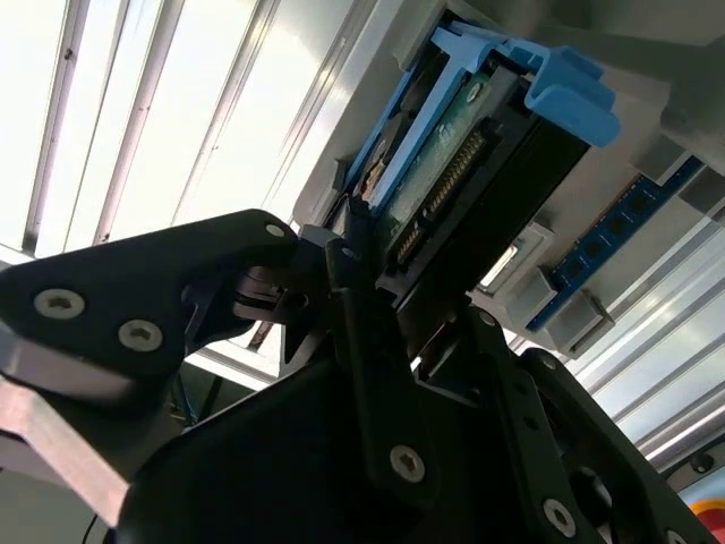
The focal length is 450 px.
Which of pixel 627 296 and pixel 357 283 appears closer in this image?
pixel 357 283

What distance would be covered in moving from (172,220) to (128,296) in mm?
222

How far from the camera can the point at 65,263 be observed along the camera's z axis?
0.072 meters

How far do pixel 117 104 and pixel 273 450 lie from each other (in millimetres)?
242

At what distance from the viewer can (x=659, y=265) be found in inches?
11.12

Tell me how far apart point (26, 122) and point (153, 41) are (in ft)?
0.299

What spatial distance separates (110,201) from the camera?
272 mm

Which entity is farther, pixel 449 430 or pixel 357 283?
pixel 357 283

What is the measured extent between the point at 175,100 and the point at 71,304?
0.205 meters

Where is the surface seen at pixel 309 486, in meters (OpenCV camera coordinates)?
(-0.007, 0.030, 0.063)

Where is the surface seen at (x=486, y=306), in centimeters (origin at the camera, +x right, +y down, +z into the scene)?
(8.0, 2.3, 28.6)

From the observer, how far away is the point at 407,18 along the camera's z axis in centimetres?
21.4

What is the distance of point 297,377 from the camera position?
8.0cm

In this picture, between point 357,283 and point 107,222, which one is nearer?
point 357,283

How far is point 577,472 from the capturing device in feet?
0.314

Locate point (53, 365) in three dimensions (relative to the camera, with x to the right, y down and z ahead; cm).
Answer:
(-4.2, 1.3, 6.0)

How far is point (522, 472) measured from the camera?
0.073m

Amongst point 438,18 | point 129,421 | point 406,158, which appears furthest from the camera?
point 438,18

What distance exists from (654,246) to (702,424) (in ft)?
0.641

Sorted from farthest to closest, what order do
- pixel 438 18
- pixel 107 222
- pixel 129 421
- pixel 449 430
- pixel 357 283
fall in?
pixel 107 222, pixel 438 18, pixel 357 283, pixel 449 430, pixel 129 421

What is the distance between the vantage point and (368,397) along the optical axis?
0.237ft

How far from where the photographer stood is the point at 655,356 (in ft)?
1.058

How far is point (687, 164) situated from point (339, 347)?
8.72 inches
